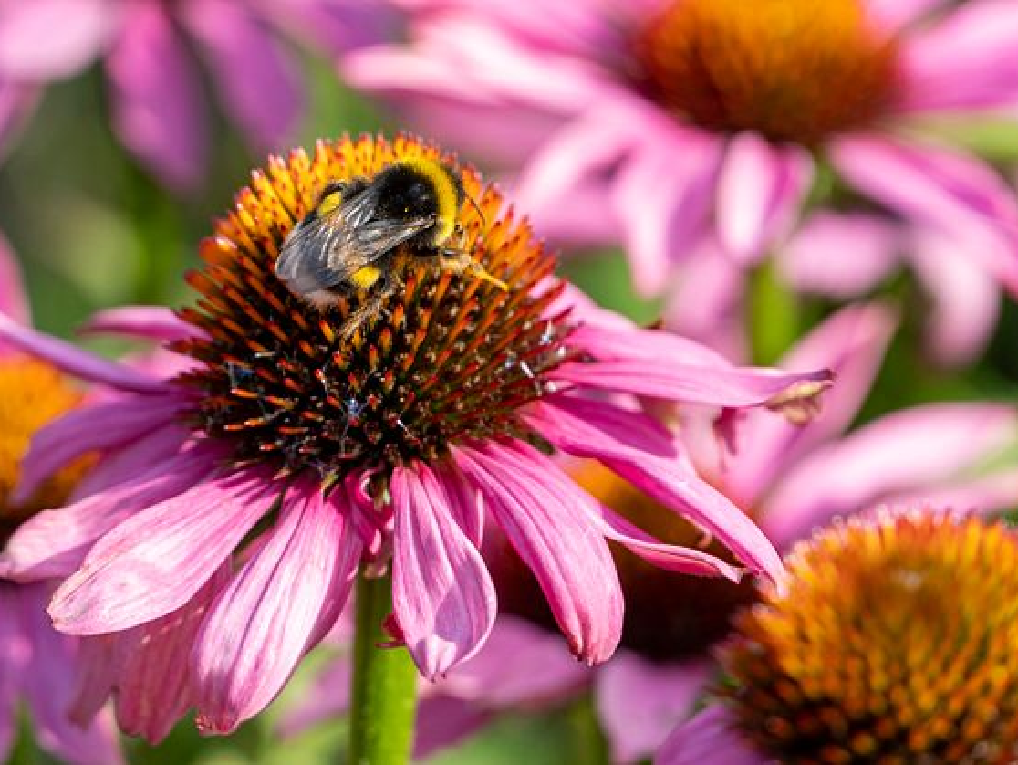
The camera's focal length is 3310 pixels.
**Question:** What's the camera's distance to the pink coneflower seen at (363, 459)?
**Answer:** 26 centimetres

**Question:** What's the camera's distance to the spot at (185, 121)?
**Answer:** 37 centimetres

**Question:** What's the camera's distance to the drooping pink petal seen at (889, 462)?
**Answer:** 32 centimetres

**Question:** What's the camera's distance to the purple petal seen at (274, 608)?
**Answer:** 25 centimetres

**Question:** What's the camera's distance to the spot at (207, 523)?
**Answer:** 26 centimetres

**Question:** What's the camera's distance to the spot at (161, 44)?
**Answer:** 38 centimetres

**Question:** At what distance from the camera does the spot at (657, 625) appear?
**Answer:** 30 centimetres

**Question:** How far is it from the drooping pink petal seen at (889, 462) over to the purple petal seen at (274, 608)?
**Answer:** 9 centimetres

